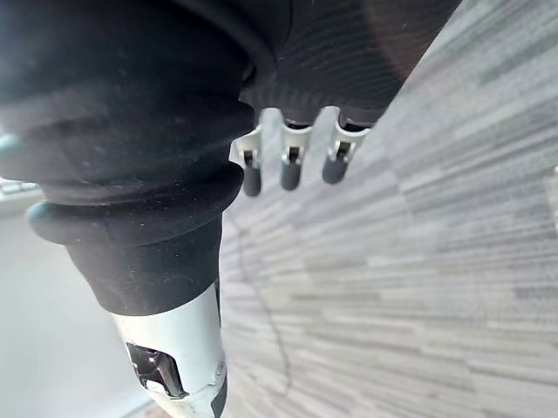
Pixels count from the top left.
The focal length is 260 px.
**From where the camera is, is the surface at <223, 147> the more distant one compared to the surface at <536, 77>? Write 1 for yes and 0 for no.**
0

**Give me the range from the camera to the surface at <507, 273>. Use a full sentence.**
By my estimate, the surface at <507, 273> is 49.2 centimeters from the camera.

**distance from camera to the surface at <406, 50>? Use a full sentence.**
The distance between the lens and the surface at <406, 50> is 7.9 centimeters.

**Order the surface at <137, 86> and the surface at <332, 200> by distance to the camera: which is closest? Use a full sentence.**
Of the surface at <137, 86> and the surface at <332, 200>, the camera is closer to the surface at <137, 86>.

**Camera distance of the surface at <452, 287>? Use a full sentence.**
The range from the camera to the surface at <452, 287> is 58.1 centimeters.

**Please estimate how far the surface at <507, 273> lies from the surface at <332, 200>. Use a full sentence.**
Taking depth into account, the surface at <507, 273> and the surface at <332, 200> are 41.9 centimeters apart.

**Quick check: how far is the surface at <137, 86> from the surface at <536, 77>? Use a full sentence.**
The real-world distance between the surface at <137, 86> and the surface at <536, 77> is approximately 57.3 centimeters.

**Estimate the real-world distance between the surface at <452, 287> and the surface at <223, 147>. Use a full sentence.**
Taking depth into account, the surface at <452, 287> and the surface at <223, 147> are 68.2 centimeters apart.

